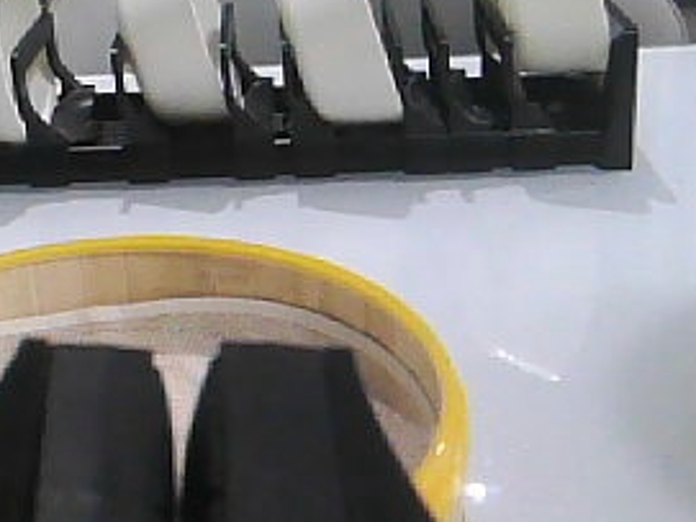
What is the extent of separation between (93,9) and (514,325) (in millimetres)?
515

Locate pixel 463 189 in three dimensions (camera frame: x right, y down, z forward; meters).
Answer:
(0.062, -0.040, 0.698)

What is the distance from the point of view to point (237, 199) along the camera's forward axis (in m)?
0.689

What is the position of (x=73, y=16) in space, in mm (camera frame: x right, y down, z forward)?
(-209, -186, 937)

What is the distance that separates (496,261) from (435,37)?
21.3 centimetres

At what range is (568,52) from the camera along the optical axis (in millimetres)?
700

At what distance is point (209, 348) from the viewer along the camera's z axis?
0.481 metres

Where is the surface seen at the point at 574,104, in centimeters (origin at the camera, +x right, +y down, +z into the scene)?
(12.4, -8.7, 71.5)

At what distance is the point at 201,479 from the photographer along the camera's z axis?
9.9cm

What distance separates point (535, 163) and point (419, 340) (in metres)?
0.320

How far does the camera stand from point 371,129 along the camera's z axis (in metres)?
0.710

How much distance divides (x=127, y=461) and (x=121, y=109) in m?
0.667

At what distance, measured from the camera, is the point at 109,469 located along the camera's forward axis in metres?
0.095

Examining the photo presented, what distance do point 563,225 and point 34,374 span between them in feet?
1.844

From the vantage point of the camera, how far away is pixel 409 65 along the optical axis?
0.877 m

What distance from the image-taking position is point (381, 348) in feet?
1.448

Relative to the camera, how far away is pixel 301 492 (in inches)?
3.69

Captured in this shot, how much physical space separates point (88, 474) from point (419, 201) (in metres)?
0.593
